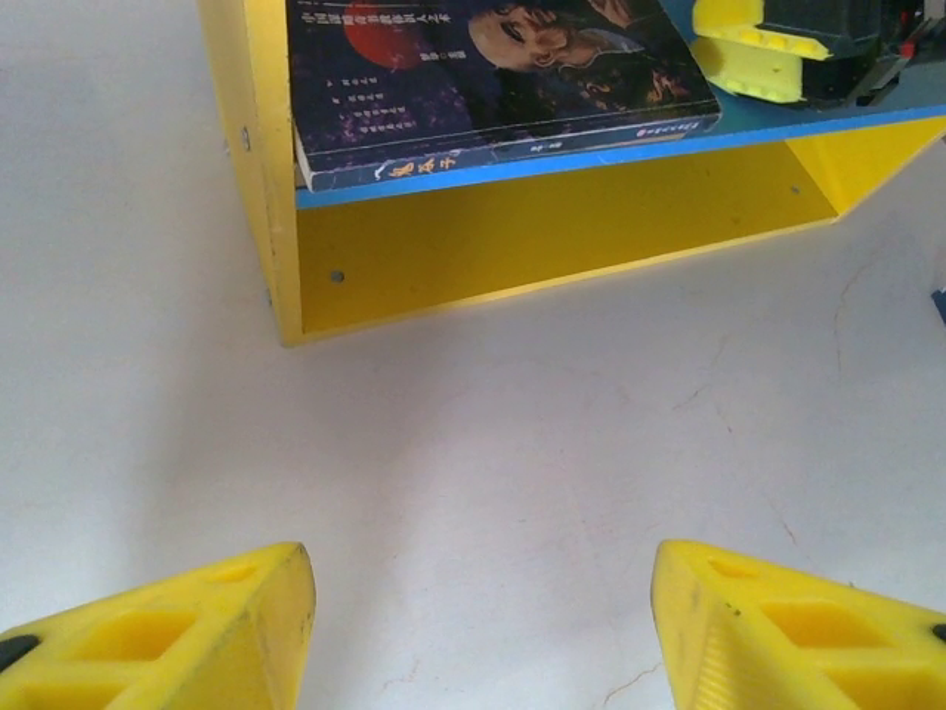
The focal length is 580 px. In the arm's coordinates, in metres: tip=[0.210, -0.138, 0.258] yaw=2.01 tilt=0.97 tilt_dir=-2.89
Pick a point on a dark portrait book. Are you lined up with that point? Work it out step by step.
Dark portrait book: at (416, 88)
Going straight down, the gripper lands at: (365, 640)
Offset right in the image: about -0.009 m, after correcting for the viewing angle (in raw pixels, the point is right of the landing spot)
Offset up in the image: about 0.202 m
Image right, in the arm's axes = (cos(yaw), sin(yaw)) = (cos(2.01), sin(2.01)) = (-0.425, 0.905)
Image up, in the arm's axes = (-sin(yaw), cos(yaw)) = (-0.905, -0.425)
Move = offset right * image right + offset up * image up = -0.009 * (-0.425, 0.905) + 0.202 * (-0.905, -0.425) = (-0.179, -0.094) m
Goal = tip + move = (0.210, -0.138) + (-0.179, -0.094) = (0.031, -0.232) m
Length of the move = sqrt((-0.179)^2 + (-0.094)^2) = 0.202 m
Lined up (within 0.02 m)? 0.202 >= 0.02, so no
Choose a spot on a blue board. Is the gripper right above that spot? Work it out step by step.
Blue board: at (750, 122)
Going straight down, the gripper lands at: (365, 640)
Offset right in the image: about 0.189 m
Offset up in the image: about 0.265 m
Image right, in the arm's axes = (cos(yaw), sin(yaw)) = (cos(2.01), sin(2.01)) = (-0.425, 0.905)
Image up, in the arm's axes = (-sin(yaw), cos(yaw)) = (-0.905, -0.425)
Move = offset right * image right + offset up * image up = 0.189 * (-0.425, 0.905) + 0.265 * (-0.905, -0.425) = (-0.320, 0.058) m
Goal = tip + move = (0.210, -0.138) + (-0.320, 0.058) = (-0.110, -0.080) m
Length of the move = sqrt((-0.320)^2 + 0.058^2) = 0.325 m
Lined up (within 0.02 m)? 0.325 >= 0.02, so no
